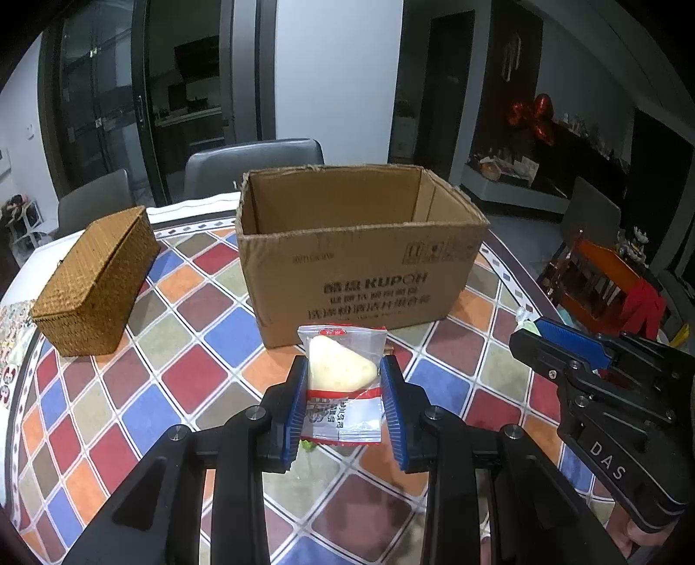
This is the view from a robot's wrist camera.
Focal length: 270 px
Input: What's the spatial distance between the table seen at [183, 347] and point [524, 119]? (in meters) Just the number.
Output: 2.855
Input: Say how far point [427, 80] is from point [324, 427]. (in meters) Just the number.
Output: 3.704
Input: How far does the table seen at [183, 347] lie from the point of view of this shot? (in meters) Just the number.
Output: 0.281
